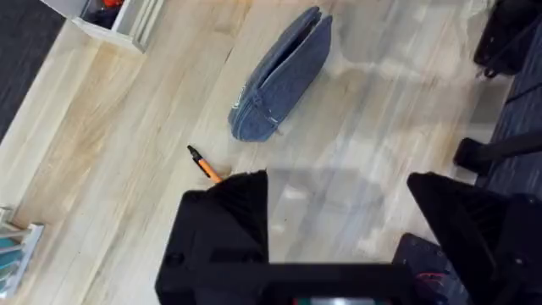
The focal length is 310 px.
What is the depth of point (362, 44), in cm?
52.1
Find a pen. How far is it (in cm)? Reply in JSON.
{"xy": [198, 159], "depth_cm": 50.9}
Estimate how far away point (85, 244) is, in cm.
51.4
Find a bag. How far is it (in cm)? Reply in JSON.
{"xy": [284, 73], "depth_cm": 43.8}
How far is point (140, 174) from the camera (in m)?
0.52
